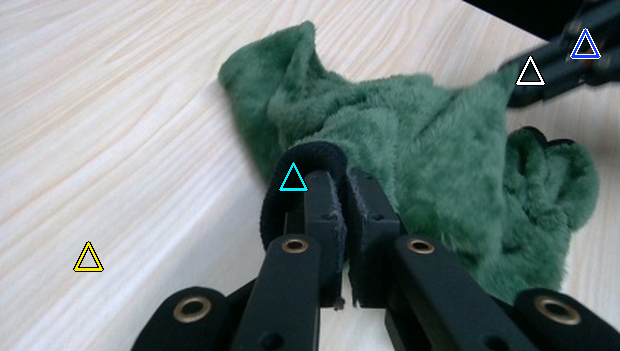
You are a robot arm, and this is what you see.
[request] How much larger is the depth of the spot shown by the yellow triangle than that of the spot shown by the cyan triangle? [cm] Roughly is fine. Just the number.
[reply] 5
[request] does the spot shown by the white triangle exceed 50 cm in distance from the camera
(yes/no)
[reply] No
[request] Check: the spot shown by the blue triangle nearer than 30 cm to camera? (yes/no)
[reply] Yes
